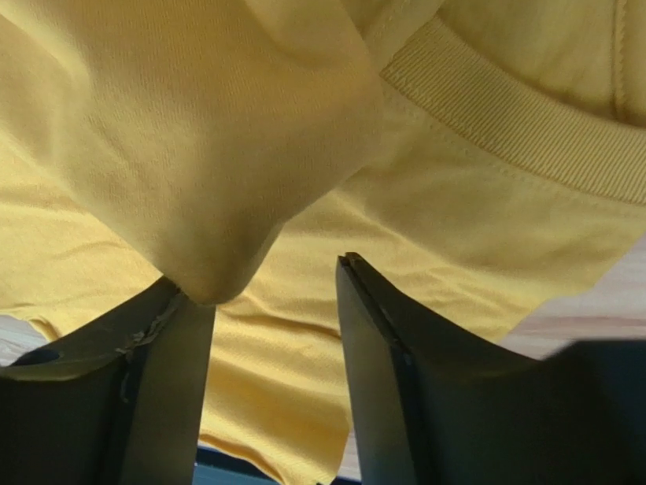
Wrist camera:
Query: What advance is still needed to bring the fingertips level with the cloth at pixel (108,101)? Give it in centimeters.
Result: 0.9 centimeters ahead.
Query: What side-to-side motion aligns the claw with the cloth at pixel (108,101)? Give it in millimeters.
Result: Looks like 37 millimeters left.
